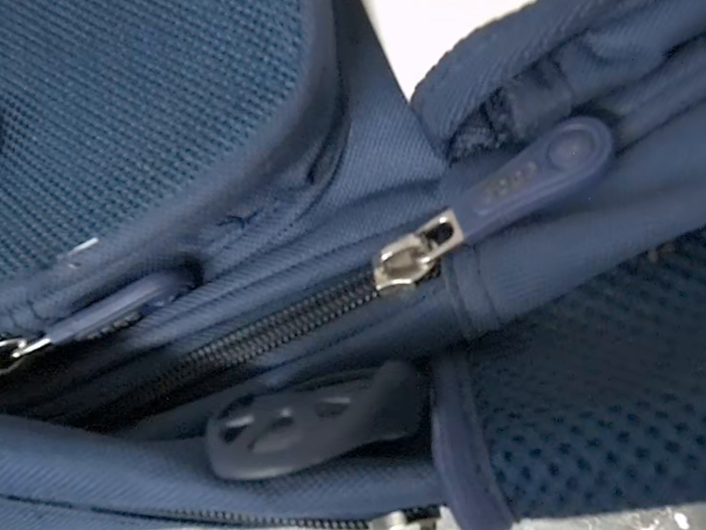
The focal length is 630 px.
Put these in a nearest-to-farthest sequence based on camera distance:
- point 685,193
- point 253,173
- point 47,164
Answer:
point 685,193, point 253,173, point 47,164

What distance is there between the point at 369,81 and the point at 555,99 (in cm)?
3.8

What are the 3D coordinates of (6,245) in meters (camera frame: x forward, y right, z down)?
(0.152, -0.072, -0.002)

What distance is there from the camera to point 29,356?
0.153 m

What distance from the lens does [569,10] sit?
0.112m

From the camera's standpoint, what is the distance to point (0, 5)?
172 millimetres

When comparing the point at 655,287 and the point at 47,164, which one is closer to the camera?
the point at 655,287

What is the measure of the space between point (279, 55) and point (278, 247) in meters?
0.034

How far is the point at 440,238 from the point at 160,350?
67 millimetres

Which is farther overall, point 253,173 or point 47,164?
point 47,164

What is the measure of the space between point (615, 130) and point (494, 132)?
0.073 ft

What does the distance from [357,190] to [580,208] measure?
0.045 meters

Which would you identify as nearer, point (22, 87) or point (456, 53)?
point (456, 53)

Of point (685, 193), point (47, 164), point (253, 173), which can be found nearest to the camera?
point (685, 193)

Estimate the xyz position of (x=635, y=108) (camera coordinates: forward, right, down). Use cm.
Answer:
(11.0, 5.0, -2.5)

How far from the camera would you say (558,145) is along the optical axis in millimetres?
111

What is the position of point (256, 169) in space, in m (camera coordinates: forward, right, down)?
(0.132, -0.017, -0.016)

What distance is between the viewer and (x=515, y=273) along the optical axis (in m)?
0.111

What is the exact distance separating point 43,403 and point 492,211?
0.108 metres

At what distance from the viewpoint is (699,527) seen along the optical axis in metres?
0.152

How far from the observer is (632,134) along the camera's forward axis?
0.362ft

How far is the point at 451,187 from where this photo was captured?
0.403ft

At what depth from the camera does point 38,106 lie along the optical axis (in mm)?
161
